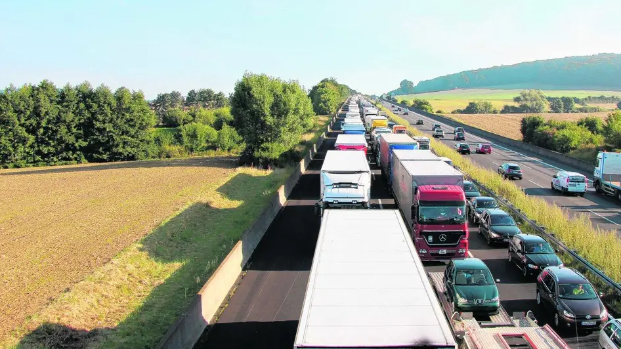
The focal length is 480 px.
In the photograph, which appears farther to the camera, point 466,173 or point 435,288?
point 466,173

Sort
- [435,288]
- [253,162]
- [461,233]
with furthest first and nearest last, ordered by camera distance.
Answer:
1. [253,162]
2. [461,233]
3. [435,288]

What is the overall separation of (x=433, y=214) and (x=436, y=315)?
35.8ft

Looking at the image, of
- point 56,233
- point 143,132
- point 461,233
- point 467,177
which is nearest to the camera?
point 461,233

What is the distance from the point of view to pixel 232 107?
49306 millimetres

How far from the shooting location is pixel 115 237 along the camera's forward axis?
26.5 metres

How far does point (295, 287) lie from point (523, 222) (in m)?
13.1

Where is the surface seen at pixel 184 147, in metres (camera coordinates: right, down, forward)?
(-17.64, -3.96, 72.45)

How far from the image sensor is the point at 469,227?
25.7 meters

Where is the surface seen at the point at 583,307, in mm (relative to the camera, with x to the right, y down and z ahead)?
(8128, 3989, 13786)

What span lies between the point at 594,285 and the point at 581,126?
50649mm

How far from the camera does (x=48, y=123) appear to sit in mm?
63496

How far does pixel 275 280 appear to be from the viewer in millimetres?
19017

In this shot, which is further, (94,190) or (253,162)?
(253,162)

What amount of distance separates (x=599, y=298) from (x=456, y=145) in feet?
153

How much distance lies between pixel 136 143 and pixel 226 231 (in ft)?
147

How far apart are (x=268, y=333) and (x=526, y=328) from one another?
7224mm

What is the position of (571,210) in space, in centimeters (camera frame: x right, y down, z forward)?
(1667, 234, 2926)

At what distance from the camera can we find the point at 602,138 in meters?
51.9

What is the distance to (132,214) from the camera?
104ft

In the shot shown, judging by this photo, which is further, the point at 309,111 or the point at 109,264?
the point at 309,111

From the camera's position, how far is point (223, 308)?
16.8m

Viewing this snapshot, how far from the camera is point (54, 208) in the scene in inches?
1387
